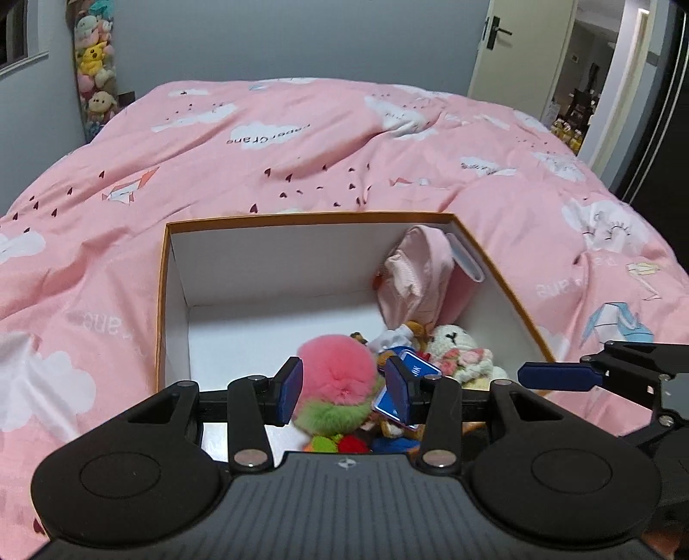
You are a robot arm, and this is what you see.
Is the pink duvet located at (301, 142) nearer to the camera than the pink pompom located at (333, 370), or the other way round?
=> It looks like the pink pompom is nearer.
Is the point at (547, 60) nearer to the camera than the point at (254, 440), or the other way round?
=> It looks like the point at (254, 440) is nearer.
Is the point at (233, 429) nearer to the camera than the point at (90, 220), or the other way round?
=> It looks like the point at (233, 429) is nearer.
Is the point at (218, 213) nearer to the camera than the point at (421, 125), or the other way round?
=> It looks like the point at (218, 213) is nearer.
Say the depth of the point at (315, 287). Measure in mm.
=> Around 357 mm.
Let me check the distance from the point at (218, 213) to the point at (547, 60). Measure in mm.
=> Around 2584 mm, point to point.
